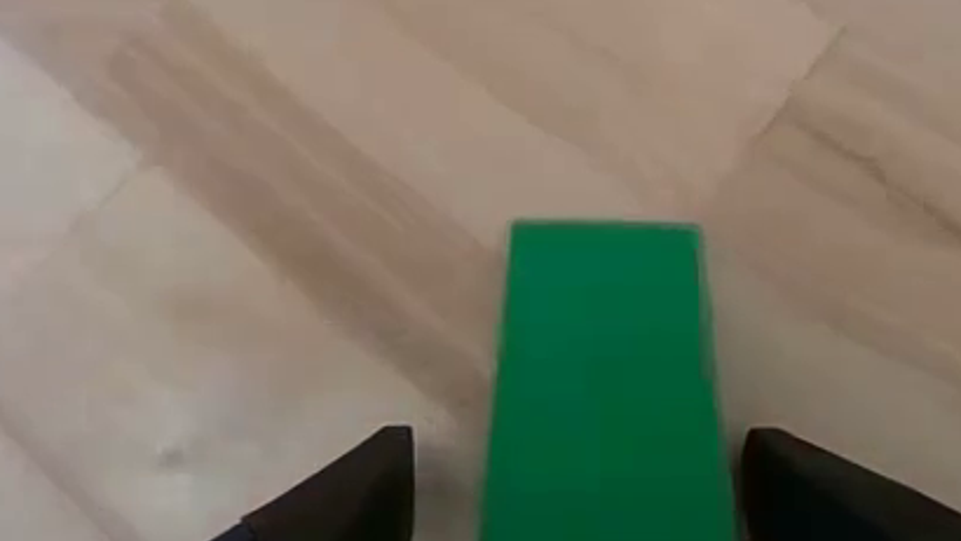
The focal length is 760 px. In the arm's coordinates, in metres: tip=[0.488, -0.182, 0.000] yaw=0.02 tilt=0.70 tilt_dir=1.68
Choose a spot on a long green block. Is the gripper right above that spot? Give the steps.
Long green block: pixel (603, 380)
Spot straight below the gripper: (587, 472)
Gap right in the image ≈ 0.002 m
Gap up in the image ≈ 0.010 m
Image right, in the arm's axes = (cos(yaw), sin(yaw)) = (cos(0.02), sin(0.02)) = (1.000, 0.020)
Image up, in the arm's axes = (-sin(yaw), cos(yaw)) = (-0.020, 1.000)
Move = gap right × image right + gap up × image up = 0.002 × (1.000, 0.020) + 0.010 × (-0.020, 1.000) = (0.002, 0.010) m
Target = tip + move = (0.488, -0.182) + (0.002, 0.010) = (0.490, -0.172) m
Distance to move = √(0.002² + 0.010²) = 0.010 m
Lined up (within 0.02 m)? 0.010 < 0.02, so yes
